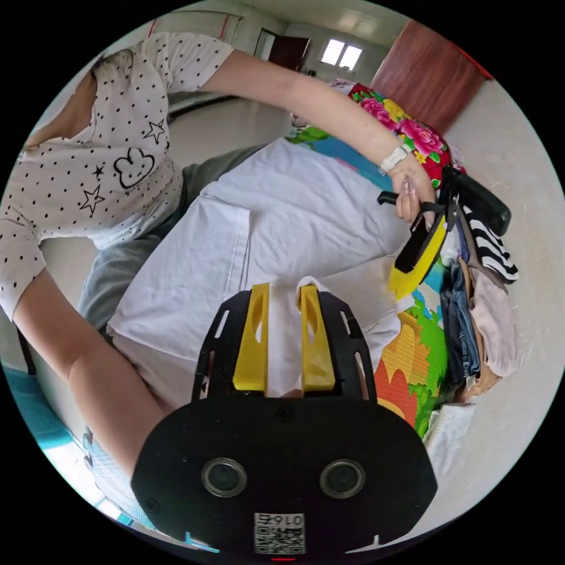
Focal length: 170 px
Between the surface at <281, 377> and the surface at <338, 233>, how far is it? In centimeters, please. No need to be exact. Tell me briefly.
About 31 cm.

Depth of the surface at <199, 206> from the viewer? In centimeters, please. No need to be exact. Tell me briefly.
I'd estimate 31 cm.

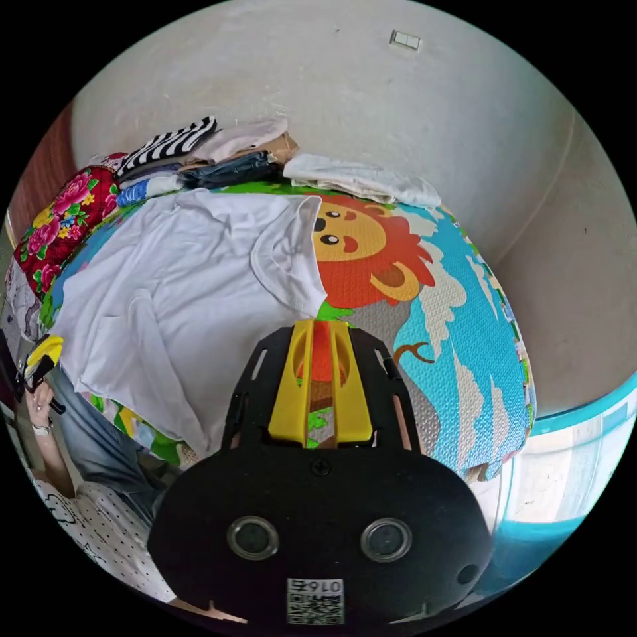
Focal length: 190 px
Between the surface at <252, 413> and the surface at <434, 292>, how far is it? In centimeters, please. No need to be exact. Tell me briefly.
About 37 cm.

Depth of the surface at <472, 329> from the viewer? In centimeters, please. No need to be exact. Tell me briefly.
I'd estimate 29 cm.

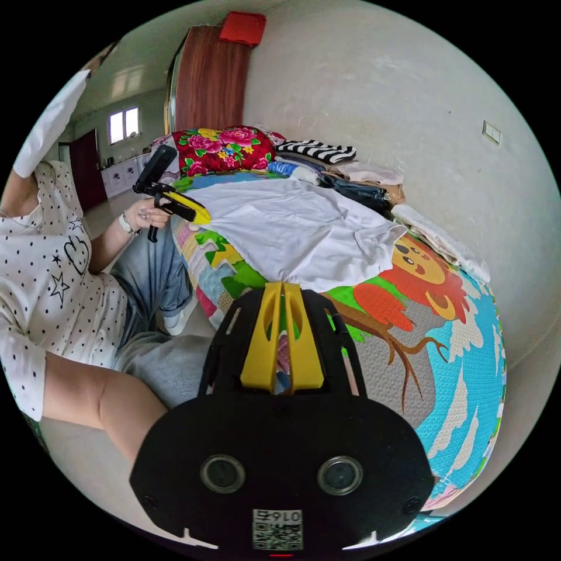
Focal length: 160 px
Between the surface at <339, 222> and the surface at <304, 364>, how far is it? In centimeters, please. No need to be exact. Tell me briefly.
About 51 cm.

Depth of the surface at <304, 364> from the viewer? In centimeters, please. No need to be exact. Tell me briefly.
I'd estimate 7 cm.

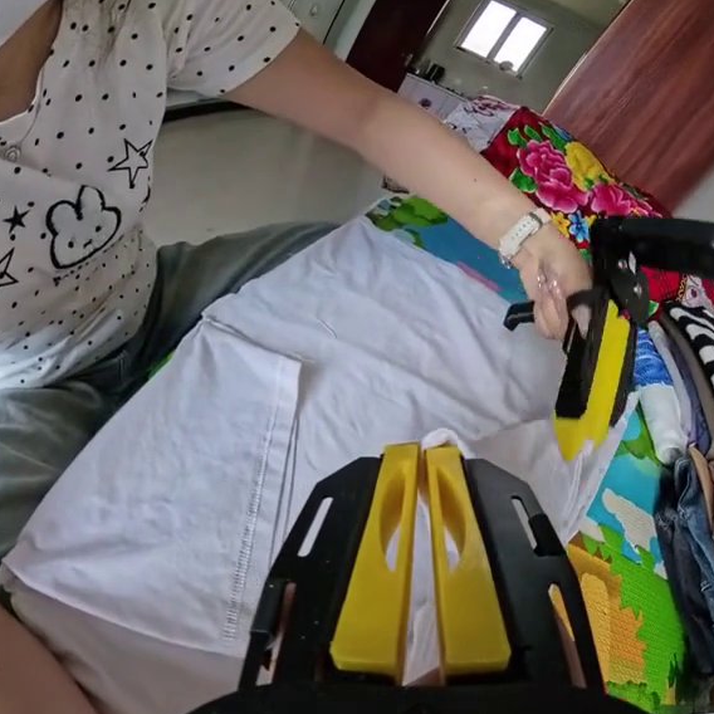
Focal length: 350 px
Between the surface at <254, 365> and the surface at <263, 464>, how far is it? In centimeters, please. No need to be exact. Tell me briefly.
About 12 cm.

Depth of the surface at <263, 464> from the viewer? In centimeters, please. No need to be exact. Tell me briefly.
I'd estimate 30 cm.

